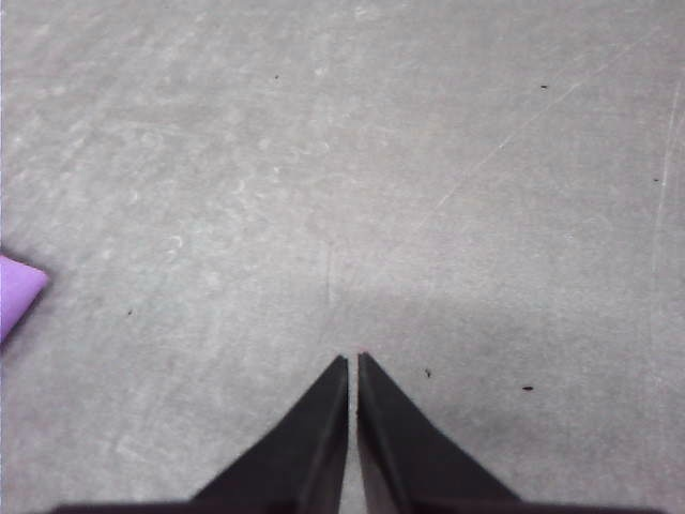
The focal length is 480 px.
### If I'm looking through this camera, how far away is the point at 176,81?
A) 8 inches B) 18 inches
B

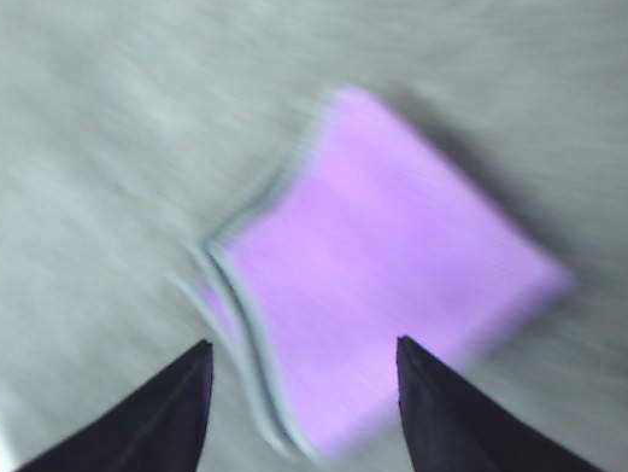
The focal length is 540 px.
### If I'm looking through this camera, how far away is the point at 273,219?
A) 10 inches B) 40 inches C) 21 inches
A

